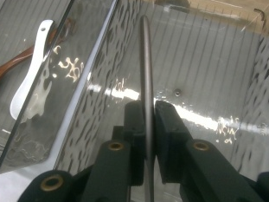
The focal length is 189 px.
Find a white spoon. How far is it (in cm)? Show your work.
Position in the image: (32, 63)
Opposite edges: (13, 118), (49, 20)
Size in the image = sqrt((49 - 13)^2 + (118 - 20)^2) = 104 px
Physical size ≈ 12.8 cm
Depth = focal length * physical size / size in the image = 189 * 12.8 / 104 = 23.3 cm
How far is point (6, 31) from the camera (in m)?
0.254
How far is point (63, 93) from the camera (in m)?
0.205
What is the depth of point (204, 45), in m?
0.225
